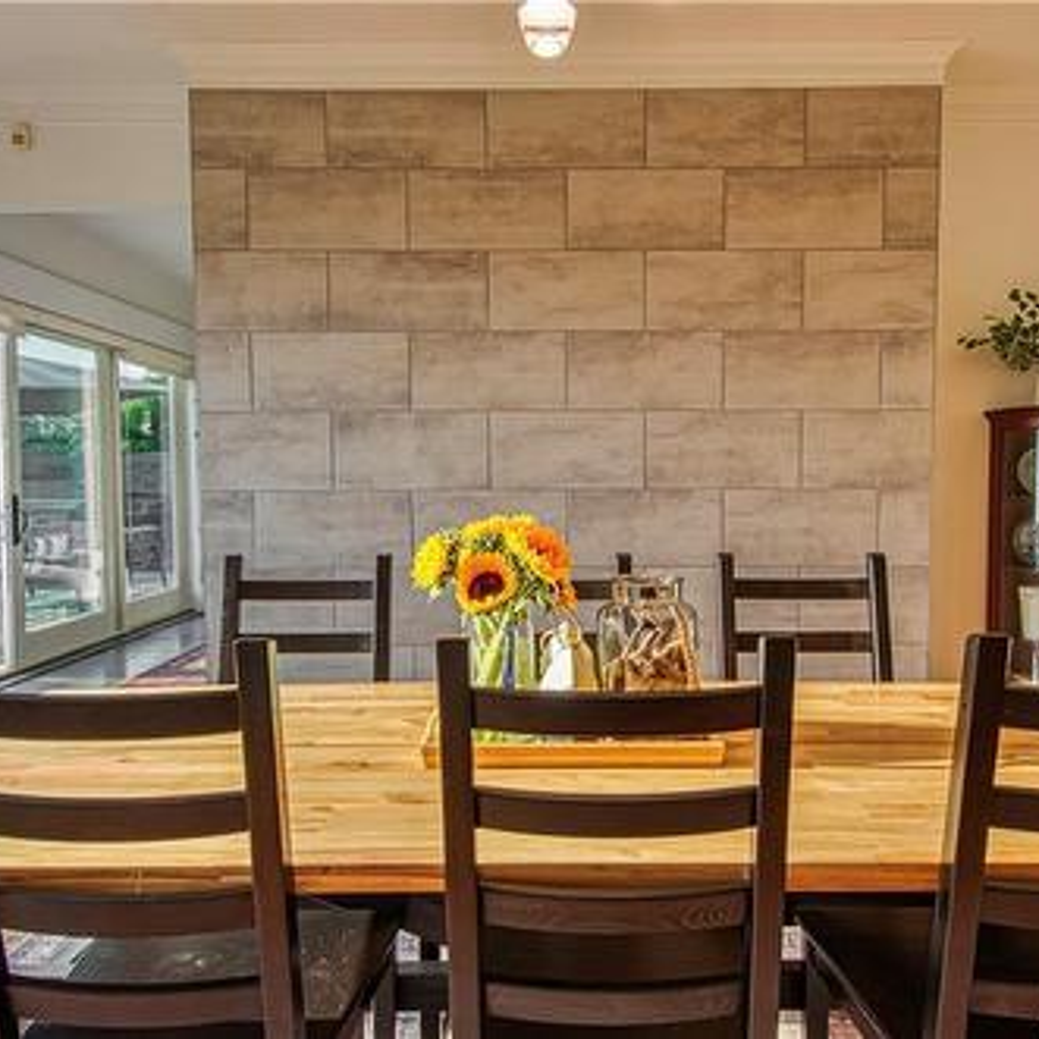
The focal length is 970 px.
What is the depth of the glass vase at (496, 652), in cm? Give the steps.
Edge pixels: (504, 609), (504, 688)
Real span ≈ 13.4 cm
Span in the image = 688 - 609 = 79 px
Depth = focal length * real span / span in the image = 970 * 13.4 / 79 = 164.5 cm
